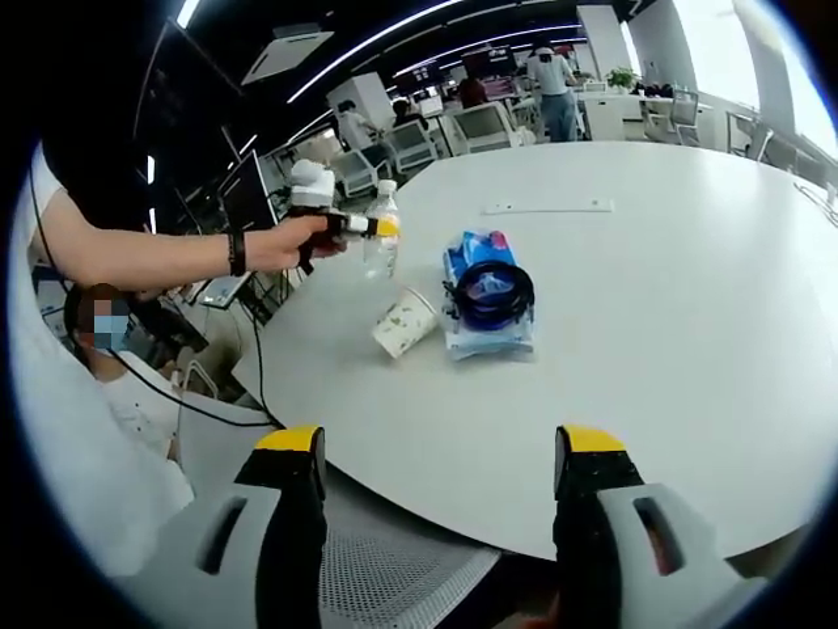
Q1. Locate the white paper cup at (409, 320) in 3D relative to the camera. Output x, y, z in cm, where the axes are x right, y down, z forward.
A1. (-2.9, 1.7, 35.2)

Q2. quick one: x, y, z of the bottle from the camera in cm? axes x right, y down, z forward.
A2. (-8.3, -9.3, 43.4)

